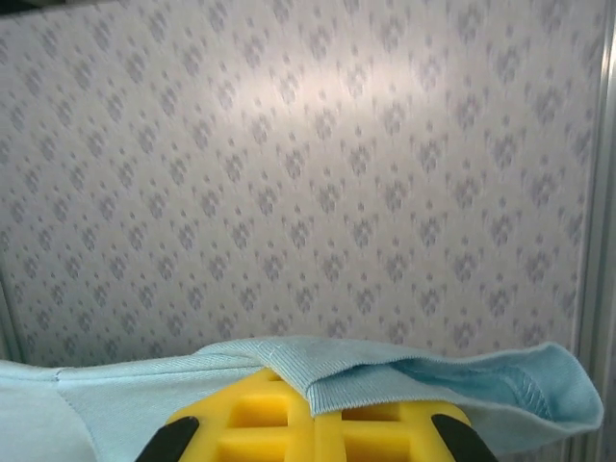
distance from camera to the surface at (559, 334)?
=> Around 64.2 cm
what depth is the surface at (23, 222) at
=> Around 82.3 cm
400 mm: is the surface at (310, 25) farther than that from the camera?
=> Yes
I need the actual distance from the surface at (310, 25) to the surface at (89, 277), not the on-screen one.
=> Around 68.7 cm
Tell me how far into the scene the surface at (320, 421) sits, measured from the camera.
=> Around 6.3 cm
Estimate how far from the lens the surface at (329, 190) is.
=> Around 66.9 cm
